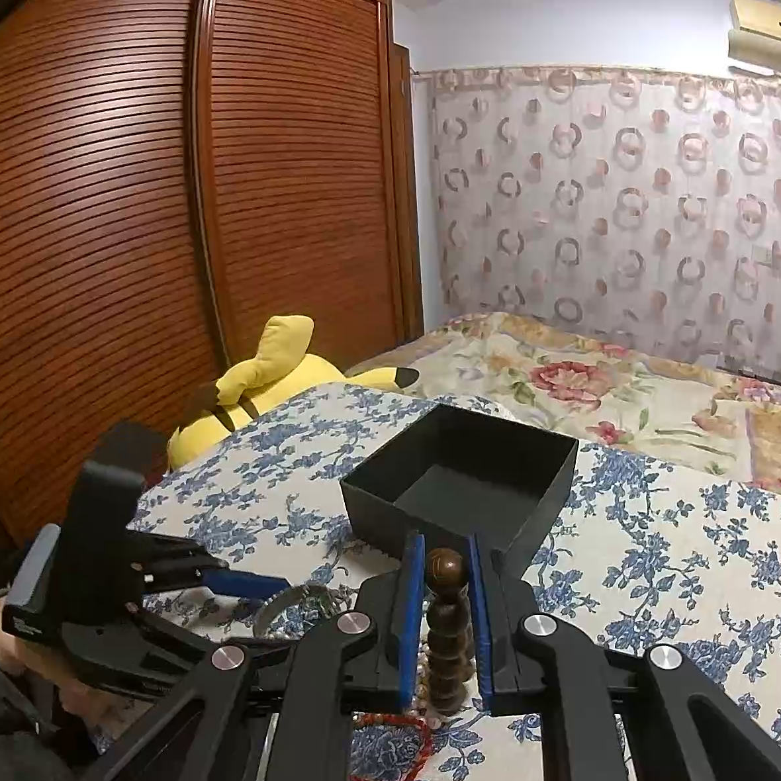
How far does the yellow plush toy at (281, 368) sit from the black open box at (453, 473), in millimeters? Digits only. 520
